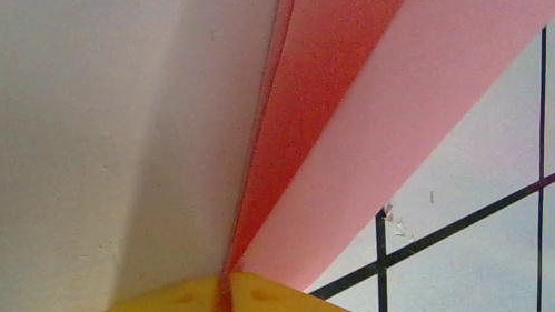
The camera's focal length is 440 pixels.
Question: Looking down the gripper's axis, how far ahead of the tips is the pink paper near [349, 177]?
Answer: around 18 mm

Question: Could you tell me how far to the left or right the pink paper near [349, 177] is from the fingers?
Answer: right 30 mm

